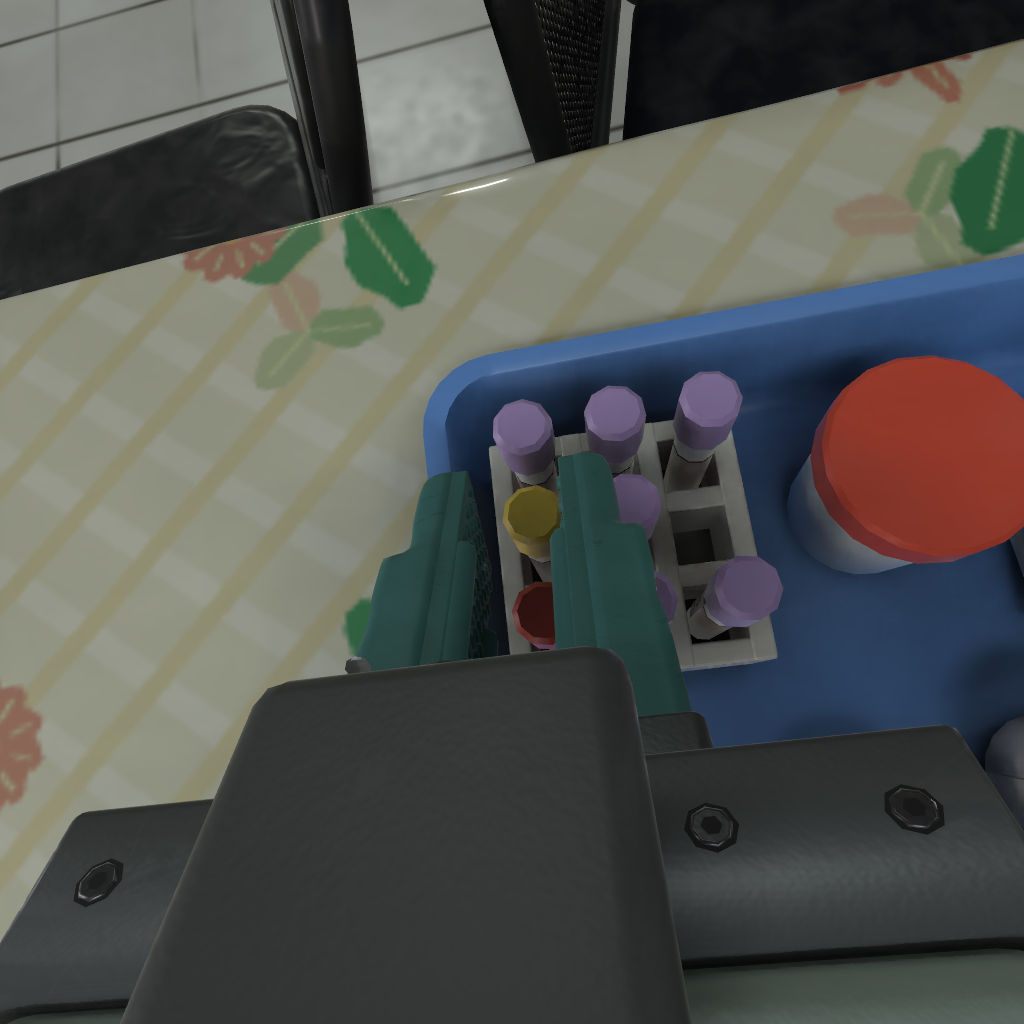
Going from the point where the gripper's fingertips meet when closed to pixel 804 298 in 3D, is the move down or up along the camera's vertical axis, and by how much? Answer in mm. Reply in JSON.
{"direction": "up", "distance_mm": 70}

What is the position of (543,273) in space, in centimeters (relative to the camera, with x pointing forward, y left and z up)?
(29.1, -1.3, 10.0)

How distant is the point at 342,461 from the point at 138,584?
96mm

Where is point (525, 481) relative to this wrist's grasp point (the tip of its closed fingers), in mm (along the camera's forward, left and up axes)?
(48, -2, 10)

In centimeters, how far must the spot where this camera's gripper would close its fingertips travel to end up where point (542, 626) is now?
2.7

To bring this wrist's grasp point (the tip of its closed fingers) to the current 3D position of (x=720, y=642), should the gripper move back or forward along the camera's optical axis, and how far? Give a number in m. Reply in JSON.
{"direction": "forward", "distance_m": 0.049}

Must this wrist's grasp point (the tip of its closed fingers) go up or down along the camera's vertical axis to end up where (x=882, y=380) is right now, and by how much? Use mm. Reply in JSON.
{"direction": "up", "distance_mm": 37}

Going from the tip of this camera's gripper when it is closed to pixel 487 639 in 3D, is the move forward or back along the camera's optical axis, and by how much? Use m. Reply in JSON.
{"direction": "back", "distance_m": 0.020}

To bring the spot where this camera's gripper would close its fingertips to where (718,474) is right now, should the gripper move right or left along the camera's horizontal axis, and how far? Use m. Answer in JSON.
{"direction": "right", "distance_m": 0.063}

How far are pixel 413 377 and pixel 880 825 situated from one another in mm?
252

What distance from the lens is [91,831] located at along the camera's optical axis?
7.6 centimetres

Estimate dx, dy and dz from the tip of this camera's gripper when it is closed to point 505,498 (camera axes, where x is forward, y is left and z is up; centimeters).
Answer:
(6.8, 0.5, 0.5)

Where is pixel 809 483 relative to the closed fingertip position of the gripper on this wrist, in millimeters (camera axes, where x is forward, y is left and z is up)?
(56, -89, 9)

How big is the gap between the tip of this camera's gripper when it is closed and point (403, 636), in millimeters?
57

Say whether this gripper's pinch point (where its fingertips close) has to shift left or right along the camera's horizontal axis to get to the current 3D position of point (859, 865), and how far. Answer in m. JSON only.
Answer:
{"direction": "right", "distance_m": 0.027}

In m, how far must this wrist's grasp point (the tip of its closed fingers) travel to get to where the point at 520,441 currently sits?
0.026

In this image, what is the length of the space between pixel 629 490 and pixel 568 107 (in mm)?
440

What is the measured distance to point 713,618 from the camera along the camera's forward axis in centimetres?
18.7

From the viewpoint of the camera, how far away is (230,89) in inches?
52.59

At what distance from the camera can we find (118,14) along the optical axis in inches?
56.18
